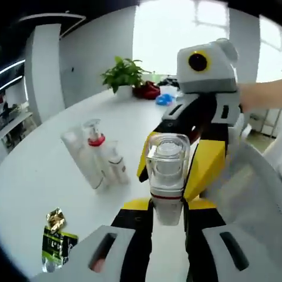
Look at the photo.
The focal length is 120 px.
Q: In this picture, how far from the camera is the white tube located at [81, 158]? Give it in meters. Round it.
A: 0.22 m
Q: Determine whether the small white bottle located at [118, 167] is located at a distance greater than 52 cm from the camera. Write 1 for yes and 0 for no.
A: 0
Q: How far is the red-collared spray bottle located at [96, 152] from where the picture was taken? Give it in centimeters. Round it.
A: 27 cm
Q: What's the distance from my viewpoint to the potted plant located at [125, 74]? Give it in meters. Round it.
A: 0.84 m
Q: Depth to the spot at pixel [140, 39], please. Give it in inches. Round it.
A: 69 in
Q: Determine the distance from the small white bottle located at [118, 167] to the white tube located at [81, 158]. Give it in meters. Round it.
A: 0.09 m
